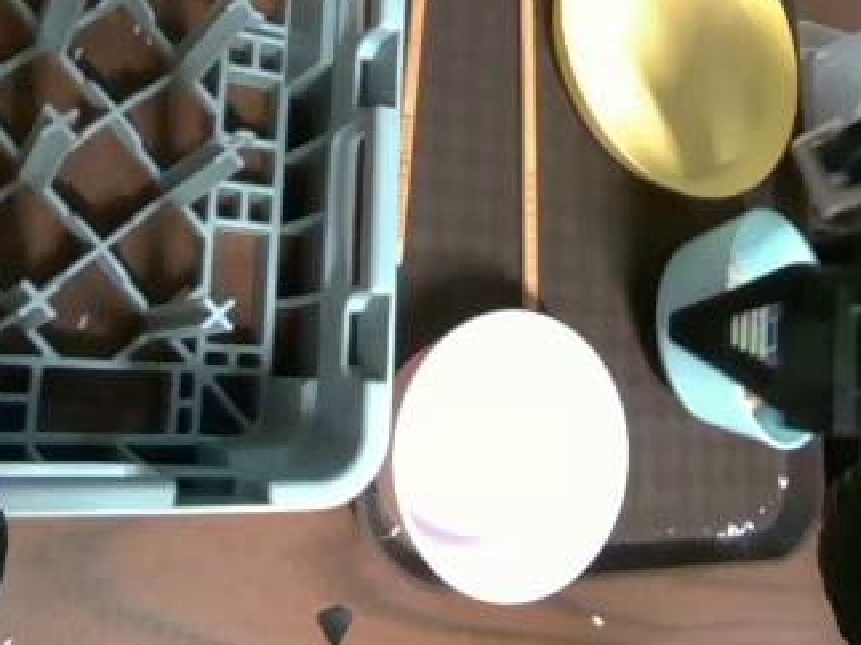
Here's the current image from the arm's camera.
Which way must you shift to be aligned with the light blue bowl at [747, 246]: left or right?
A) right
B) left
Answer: A
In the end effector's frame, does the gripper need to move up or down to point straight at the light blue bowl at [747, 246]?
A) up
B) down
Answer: B
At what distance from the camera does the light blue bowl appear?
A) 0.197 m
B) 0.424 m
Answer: B
